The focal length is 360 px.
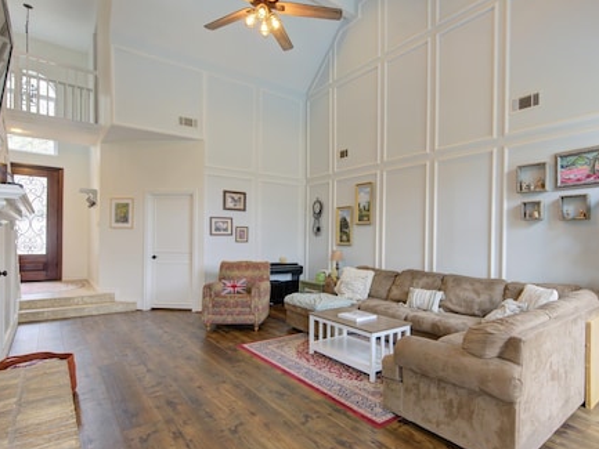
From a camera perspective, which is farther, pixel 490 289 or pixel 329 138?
pixel 329 138

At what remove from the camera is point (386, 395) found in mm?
2540

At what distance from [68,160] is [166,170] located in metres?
3.17

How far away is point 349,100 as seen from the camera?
6.34m

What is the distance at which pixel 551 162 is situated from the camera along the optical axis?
360 centimetres

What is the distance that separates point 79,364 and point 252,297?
6.63 feet

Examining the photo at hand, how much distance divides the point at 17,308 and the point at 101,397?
11.4 ft

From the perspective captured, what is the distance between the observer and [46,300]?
5.99 metres

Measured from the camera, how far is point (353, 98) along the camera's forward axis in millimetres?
6250

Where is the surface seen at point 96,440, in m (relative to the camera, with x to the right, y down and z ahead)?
(-1.31, 1.42, 2.45)

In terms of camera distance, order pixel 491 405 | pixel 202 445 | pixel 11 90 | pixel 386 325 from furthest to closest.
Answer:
pixel 11 90
pixel 386 325
pixel 202 445
pixel 491 405

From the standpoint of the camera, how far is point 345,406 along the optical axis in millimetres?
2713

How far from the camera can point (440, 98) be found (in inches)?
187

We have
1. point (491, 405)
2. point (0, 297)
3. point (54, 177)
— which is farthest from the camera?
point (54, 177)

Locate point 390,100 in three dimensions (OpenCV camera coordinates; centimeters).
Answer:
(144, -191, 550)

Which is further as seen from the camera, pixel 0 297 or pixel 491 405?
pixel 0 297

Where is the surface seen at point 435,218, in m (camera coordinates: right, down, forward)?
(1.89, -0.07, 4.78)

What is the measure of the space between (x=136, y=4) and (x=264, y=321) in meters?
4.91

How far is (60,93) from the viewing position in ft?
23.0

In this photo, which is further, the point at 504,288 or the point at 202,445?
the point at 504,288

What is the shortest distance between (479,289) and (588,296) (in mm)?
1249

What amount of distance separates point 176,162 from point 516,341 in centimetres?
599

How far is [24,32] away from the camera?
781cm
